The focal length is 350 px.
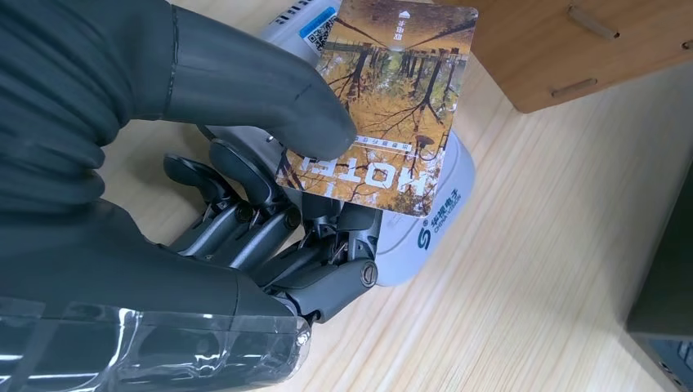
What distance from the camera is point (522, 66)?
0.687ft

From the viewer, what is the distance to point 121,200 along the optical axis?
6.02 inches

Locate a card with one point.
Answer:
[384,107]

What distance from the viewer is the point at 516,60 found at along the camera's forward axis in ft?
0.69

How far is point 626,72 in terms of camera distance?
0.17 m

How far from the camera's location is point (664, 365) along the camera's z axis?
245 mm

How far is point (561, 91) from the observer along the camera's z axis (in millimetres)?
204
